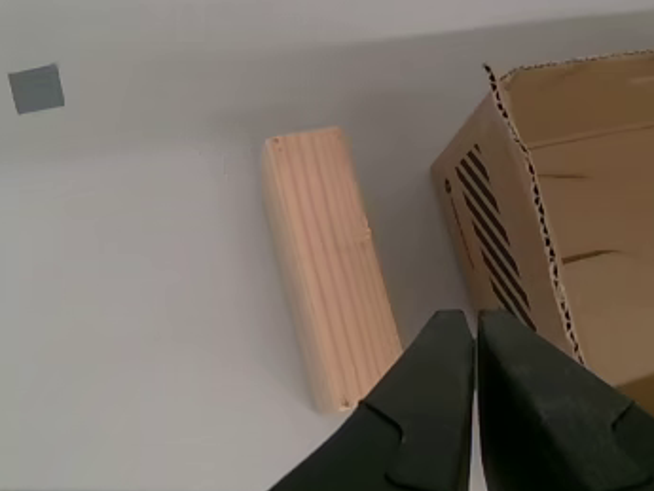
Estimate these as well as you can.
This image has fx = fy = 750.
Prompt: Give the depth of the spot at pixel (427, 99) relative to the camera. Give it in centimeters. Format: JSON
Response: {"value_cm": 41.7}

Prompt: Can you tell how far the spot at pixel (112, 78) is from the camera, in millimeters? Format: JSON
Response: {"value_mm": 394}

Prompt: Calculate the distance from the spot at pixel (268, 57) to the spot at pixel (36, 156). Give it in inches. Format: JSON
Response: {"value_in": 5.1}

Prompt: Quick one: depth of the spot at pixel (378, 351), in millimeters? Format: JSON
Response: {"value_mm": 316}

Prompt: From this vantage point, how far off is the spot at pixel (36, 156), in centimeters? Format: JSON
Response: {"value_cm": 37.9}

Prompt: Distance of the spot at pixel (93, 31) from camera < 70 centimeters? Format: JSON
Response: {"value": true}

